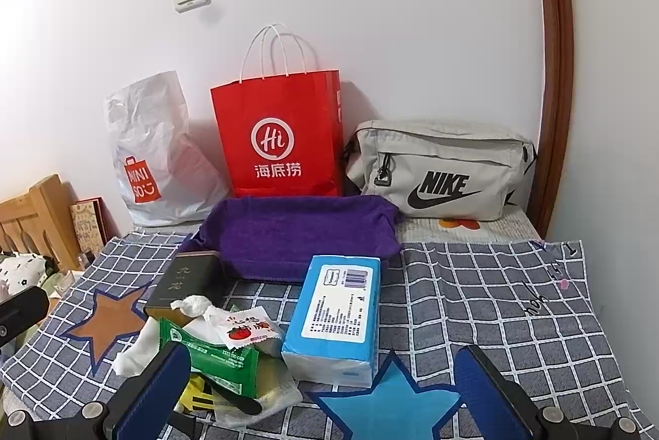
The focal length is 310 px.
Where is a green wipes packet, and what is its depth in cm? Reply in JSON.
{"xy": [232, 369], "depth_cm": 27.5}
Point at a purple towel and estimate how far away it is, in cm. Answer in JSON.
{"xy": [269, 238], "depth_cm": 55.6}
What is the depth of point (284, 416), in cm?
28.6
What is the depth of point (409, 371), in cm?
32.1
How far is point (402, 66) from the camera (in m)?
0.55
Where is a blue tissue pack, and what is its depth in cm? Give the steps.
Position in the image: (331, 339)
Edges: (291, 318), (377, 322)
Size in the image = √((377 − 291)² + (322 − 318)²) = 86 px
True size ≈ 9.1 cm
Depth = focal length × true size ÷ size in the image = 310 × 9.1 ÷ 86 = 32.8 cm
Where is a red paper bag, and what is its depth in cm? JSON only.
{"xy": [280, 124], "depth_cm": 53.8}
